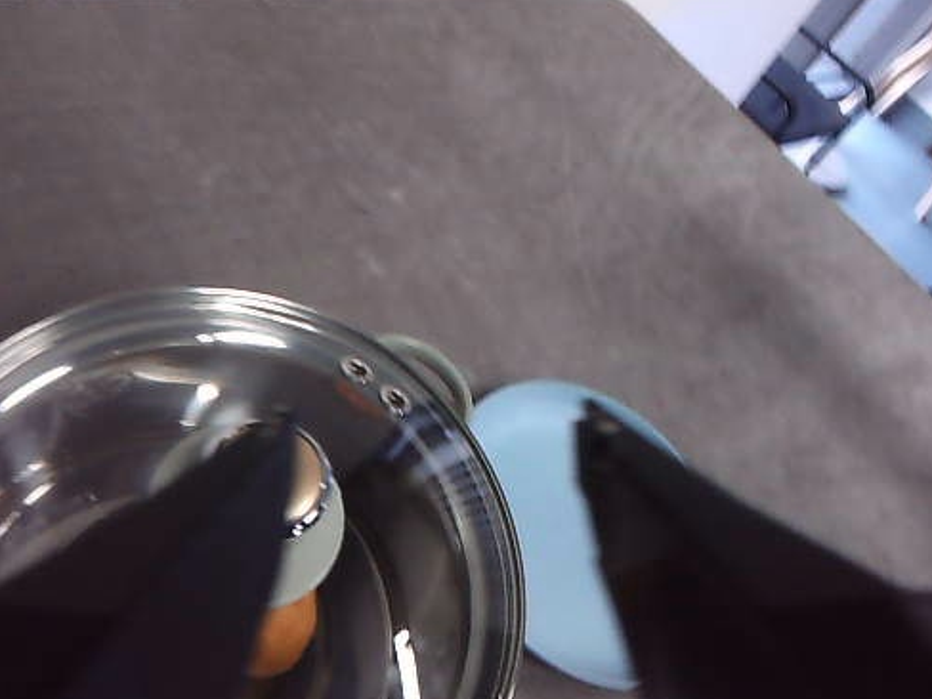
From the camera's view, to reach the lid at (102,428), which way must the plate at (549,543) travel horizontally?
Left
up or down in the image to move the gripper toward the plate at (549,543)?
Down
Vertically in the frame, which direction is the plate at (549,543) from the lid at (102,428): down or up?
Down
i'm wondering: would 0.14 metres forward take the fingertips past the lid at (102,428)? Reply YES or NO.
NO
